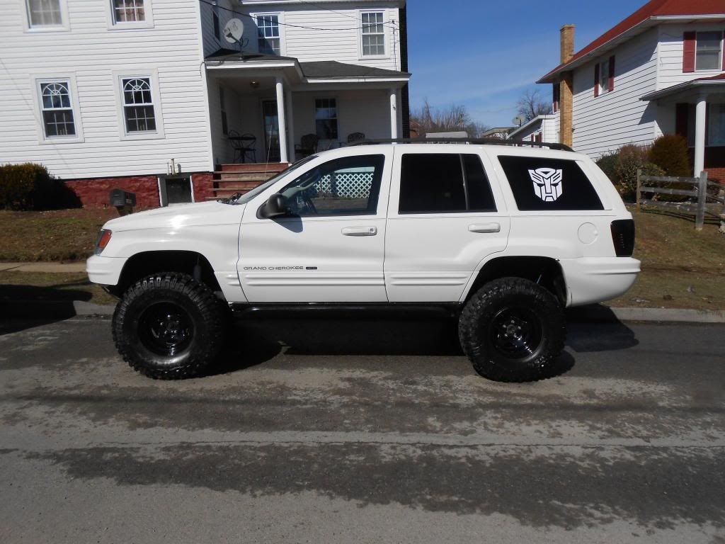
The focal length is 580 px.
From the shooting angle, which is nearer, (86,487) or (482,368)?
(86,487)

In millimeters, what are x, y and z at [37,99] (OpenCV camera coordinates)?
(-9082, -4823, 16203)

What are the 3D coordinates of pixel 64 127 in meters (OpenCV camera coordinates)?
(-8.49, -4.12, 16.47)

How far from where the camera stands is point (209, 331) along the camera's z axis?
5.06 metres

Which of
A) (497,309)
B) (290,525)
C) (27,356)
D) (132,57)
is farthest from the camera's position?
(132,57)

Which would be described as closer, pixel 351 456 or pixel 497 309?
pixel 351 456

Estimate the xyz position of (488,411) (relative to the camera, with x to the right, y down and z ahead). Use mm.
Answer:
(987, 1087, 4523)

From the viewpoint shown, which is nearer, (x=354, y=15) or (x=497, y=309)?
(x=497, y=309)

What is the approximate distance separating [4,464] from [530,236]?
13.8ft

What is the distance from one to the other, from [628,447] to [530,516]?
1.21m

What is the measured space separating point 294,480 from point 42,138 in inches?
644

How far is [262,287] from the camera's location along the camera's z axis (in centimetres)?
504

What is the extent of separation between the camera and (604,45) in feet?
72.1

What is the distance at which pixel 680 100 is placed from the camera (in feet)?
62.6

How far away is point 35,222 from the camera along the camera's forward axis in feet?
43.0

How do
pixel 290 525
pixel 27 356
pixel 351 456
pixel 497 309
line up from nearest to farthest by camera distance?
pixel 290 525 < pixel 351 456 < pixel 497 309 < pixel 27 356

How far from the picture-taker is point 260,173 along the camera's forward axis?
16469 millimetres

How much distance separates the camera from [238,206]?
5074mm

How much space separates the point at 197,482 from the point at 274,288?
1.96m

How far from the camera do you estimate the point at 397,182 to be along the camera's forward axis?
16.6ft

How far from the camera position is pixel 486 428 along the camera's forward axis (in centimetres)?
419

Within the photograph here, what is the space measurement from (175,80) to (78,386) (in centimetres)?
1314

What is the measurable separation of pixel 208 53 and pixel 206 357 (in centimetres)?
1407
